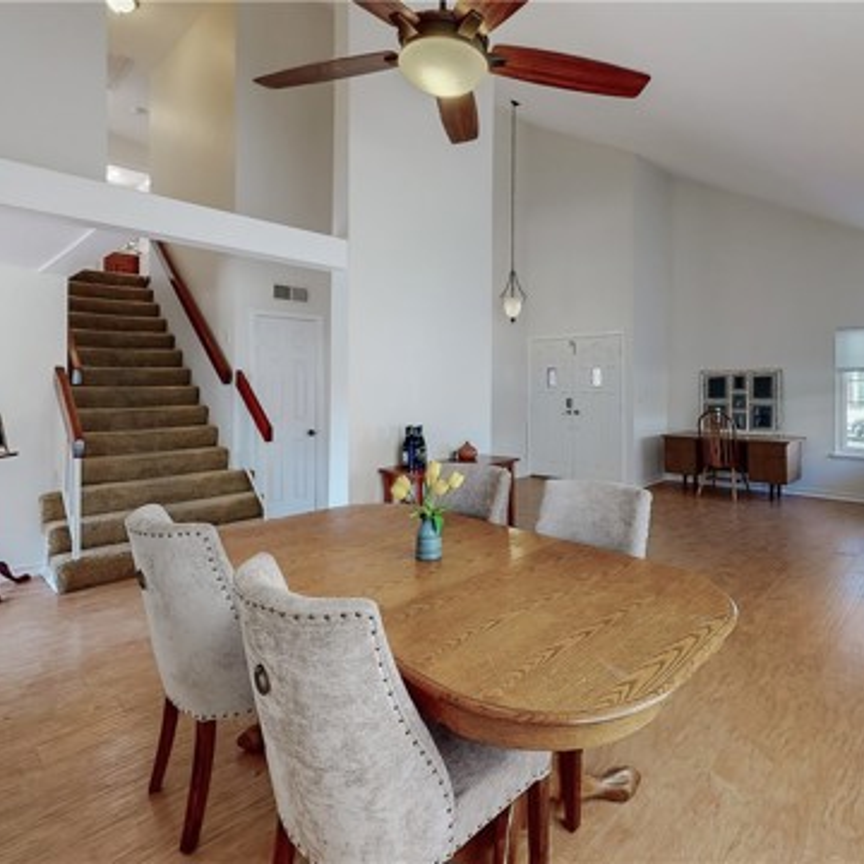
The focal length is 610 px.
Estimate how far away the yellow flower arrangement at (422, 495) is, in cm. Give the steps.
Edge pixels: (391, 482), (444, 510)
Actual span: about 19.8 cm
Span in the image = sqrt((444 - 391)^2 + (510 - 482)^2) = 60 px
Distance = focal length * actual span / span in the image = 610 * 19.8 / 60 = 201.3 cm
